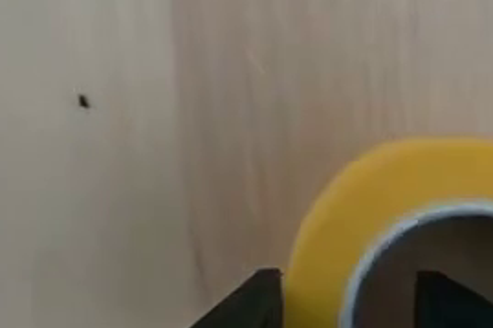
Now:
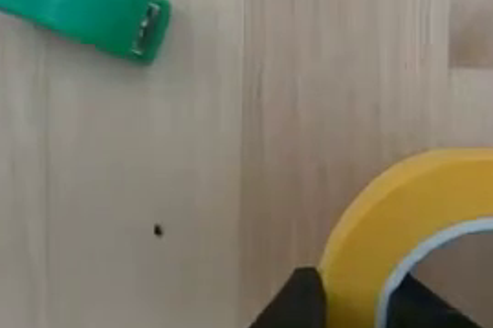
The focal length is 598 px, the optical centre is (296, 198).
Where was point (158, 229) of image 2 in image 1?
[82, 101]
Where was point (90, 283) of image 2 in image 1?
[11, 172]
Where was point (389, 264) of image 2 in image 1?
moved
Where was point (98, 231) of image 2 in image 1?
[11, 110]
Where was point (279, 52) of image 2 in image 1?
out of view
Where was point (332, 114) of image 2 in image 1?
out of view
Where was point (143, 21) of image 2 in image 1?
out of view
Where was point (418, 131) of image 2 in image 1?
out of view
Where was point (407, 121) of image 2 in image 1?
out of view
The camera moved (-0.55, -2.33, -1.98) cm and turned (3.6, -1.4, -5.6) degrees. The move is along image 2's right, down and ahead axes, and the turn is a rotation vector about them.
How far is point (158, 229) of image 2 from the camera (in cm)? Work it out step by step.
In image 1: (82, 101)
Lens distortion: small
Without the rotation = (82, 101) rotated by (-3.6, 1.4, 5.6) degrees = (109, 121)
Shift in y = 121 − 229 = -108 px
Pixels from centre = 121 − 198 = -77 px
Depth = (focal length × move down − pixels from centre × move ahead) ÷ shift = (598 × (-2.33) − (-77) × (-1.98)) ÷ (-108) = (-1393.34 − 152.46) ÷ (-108) = -1545.8 ÷ (-108) = 14.3 cm
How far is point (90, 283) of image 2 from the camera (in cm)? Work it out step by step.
In image 1: (11, 172)
Lens distortion: small
Without the rotation = (11, 172) rotated by (-3.6, 1.4, 5.6) degrees = (31, 183)
Shift in y = 183 − 283 = -100 px
Pixels from centre = 183 − 198 = -15 px
Depth = (focal length × move down − pixels from centre × move ahead) ÷ shift = (598 × (-2.33) − (-15) × (-1.98)) ÷ (-100) = (-1393.34 − 29.7) ÷ (-100) = -1423.04 ÷ (-100) = 14.2 cm
